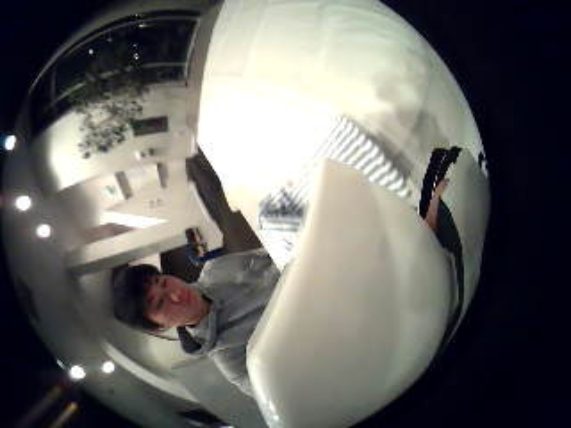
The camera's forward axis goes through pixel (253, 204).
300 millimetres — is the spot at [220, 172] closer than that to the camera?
No
